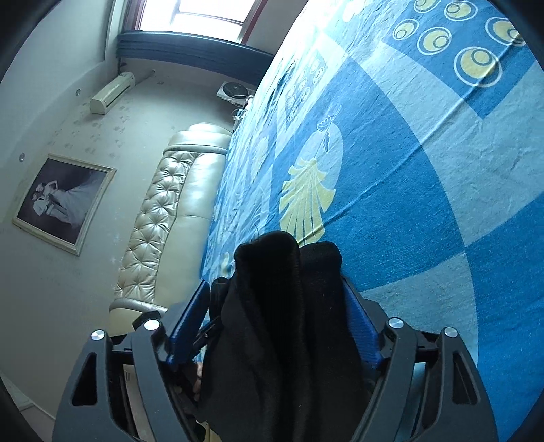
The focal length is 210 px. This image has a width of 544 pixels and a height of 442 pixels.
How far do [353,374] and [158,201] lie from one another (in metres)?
1.510

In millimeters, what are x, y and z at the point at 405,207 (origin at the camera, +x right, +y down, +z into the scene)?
(72, -11, 98)

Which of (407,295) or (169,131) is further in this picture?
(169,131)

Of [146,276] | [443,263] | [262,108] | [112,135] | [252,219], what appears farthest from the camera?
[112,135]

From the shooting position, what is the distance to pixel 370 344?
0.223ft

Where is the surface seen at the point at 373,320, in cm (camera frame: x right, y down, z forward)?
(4.2, 3.9, 7.4)

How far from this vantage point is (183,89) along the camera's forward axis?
216.5cm

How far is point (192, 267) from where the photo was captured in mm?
1121

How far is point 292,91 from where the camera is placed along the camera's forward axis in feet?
1.241

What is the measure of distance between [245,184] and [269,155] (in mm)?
199

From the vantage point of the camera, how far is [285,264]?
0.099m

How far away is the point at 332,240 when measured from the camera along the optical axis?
15.3 centimetres

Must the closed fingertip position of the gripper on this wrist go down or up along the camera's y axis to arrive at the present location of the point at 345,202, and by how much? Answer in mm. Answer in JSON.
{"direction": "up", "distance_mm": 55}

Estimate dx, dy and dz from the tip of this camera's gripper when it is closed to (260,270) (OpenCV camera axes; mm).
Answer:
(-8, -16, -30)

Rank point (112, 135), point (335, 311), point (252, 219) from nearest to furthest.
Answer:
1. point (335, 311)
2. point (252, 219)
3. point (112, 135)

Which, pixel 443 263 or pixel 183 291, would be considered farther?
pixel 183 291

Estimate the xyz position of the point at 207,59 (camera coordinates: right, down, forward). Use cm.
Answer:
(-88.7, -223.7, 199.5)

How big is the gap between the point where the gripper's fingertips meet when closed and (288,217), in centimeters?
11.9

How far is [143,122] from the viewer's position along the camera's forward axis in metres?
1.750

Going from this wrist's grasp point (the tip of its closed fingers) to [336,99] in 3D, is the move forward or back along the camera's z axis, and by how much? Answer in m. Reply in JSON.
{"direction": "forward", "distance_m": 0.064}

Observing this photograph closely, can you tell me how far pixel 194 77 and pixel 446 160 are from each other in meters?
3.239

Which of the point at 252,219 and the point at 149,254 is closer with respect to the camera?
the point at 252,219

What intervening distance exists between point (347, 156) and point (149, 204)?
4.840 ft

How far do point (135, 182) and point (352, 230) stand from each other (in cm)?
187.3

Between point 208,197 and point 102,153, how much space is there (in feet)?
4.499

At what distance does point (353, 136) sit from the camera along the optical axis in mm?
153

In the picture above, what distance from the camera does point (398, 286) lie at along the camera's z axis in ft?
0.296
